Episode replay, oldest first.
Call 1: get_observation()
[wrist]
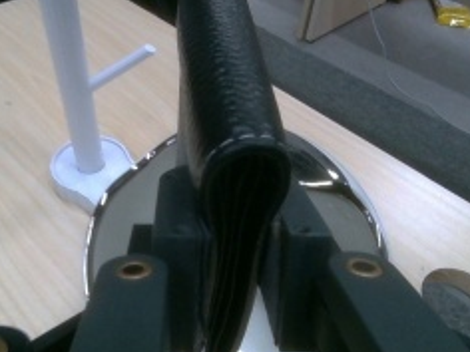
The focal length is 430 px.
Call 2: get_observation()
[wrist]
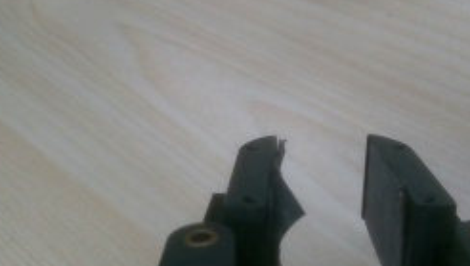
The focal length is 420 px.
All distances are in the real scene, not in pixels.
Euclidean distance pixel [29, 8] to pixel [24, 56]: 1.2 inches
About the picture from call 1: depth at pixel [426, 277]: 11.8 inches
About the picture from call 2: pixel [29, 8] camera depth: 9.4 inches
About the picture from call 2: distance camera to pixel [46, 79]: 8.4 inches
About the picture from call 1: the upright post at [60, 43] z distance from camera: 9.1 inches
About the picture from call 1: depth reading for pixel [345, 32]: 73.4 inches
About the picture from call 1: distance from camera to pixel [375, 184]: 13.8 inches
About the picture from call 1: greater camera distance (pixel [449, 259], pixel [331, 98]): pixel [331, 98]
